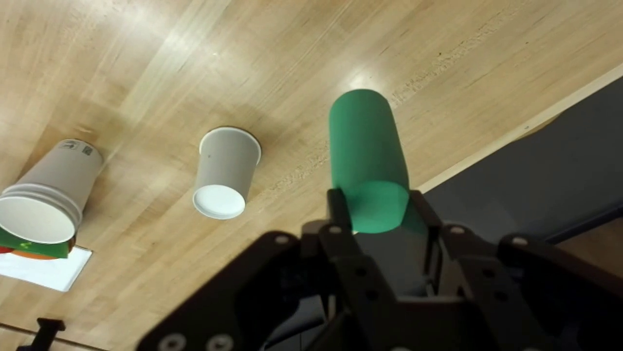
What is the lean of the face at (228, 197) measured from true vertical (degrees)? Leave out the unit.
85
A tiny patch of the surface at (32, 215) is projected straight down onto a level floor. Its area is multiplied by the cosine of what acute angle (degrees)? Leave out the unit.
4
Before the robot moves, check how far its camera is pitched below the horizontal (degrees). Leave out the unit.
47
